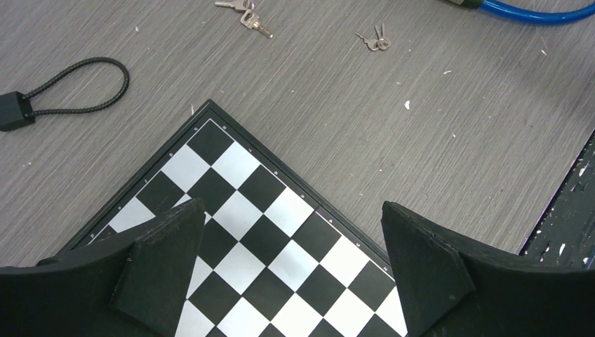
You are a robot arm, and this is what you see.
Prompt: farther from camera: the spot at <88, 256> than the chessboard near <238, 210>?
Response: no

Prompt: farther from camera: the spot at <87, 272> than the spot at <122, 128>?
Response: no

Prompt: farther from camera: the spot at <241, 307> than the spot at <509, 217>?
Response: no

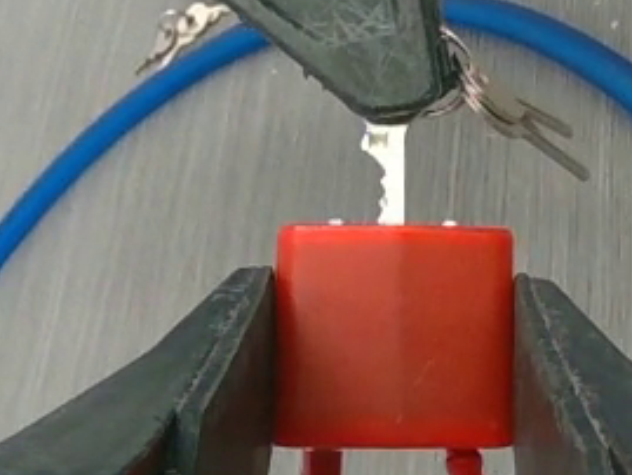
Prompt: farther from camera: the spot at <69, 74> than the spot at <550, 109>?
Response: yes

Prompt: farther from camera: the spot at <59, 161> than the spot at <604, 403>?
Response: yes

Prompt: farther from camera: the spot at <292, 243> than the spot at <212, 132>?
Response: no

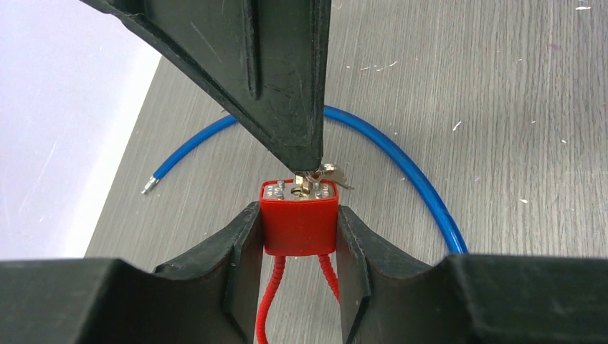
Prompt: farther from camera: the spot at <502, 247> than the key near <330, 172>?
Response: yes

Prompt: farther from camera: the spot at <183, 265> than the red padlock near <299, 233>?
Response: no

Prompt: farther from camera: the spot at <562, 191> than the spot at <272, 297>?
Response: yes

